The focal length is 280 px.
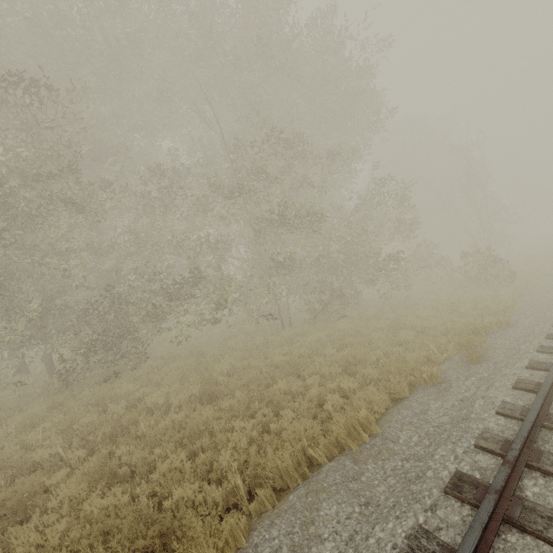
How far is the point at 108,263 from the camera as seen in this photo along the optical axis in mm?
12537

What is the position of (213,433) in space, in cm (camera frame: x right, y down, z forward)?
(-142, 356, 632)

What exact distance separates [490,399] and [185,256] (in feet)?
43.2

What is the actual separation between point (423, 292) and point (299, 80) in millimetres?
12758

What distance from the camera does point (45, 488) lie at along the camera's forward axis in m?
5.15

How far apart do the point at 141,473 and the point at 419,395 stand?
5.66 m

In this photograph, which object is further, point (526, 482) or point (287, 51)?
point (287, 51)

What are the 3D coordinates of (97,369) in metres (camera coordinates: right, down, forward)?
(-7.11, 3.70, 11.05)

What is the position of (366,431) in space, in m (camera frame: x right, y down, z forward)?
(1.58, 2.73, 4.90)

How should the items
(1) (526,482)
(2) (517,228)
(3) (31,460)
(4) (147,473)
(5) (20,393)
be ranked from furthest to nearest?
(2) (517,228)
(5) (20,393)
(3) (31,460)
(4) (147,473)
(1) (526,482)

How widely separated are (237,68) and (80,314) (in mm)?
11912

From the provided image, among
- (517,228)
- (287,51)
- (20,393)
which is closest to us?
(20,393)

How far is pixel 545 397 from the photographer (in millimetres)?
4352

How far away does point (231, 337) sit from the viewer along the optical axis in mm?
12654

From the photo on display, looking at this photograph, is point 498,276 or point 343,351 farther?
point 498,276

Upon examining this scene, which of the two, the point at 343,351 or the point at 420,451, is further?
the point at 343,351

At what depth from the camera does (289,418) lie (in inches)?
237

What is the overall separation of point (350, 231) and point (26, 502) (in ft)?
42.6

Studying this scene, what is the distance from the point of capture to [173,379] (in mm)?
9202

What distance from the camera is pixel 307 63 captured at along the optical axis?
44.3 ft

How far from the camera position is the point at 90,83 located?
452 inches
